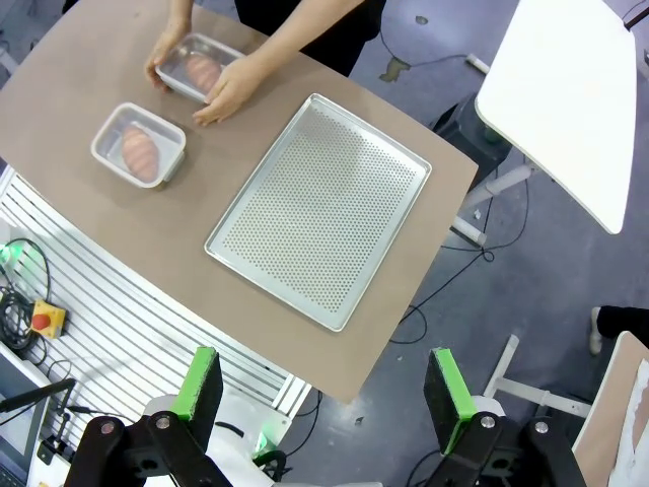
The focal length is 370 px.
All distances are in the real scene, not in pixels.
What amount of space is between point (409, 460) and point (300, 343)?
1.295 meters

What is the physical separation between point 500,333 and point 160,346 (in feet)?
5.181

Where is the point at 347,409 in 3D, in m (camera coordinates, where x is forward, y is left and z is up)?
(1.557, -0.100, -0.717)

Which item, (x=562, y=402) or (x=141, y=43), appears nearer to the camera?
(x=141, y=43)

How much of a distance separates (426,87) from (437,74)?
13.3 centimetres

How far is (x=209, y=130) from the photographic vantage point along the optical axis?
712 mm

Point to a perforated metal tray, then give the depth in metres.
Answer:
[323, 209], 0.722 metres

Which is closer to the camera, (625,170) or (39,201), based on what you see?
(39,201)

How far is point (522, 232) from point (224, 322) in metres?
1.685

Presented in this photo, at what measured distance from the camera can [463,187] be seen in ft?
2.543

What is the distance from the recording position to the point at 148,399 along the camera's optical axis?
75.1 centimetres

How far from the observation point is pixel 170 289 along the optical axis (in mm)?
663

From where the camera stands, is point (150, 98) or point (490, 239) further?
point (490, 239)

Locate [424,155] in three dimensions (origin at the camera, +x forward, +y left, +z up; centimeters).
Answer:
(77.0, -21.8, 20.9)

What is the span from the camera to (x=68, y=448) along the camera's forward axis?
680 mm

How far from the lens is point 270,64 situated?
62.6 cm

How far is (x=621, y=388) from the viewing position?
0.905 meters

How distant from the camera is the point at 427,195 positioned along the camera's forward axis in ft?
2.484
